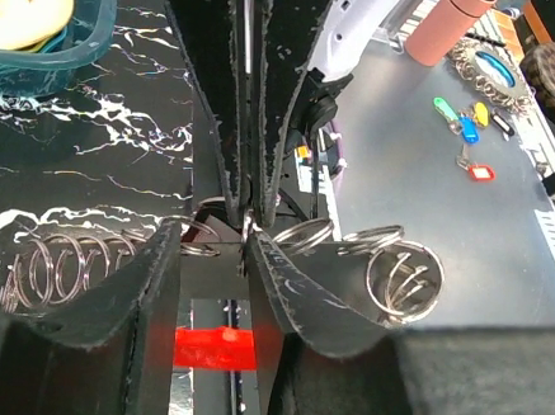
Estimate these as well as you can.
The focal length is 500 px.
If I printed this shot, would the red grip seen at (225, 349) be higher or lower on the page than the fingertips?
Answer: lower
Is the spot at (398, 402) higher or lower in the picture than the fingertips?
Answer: lower
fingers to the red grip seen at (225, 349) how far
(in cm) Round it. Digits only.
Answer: 7
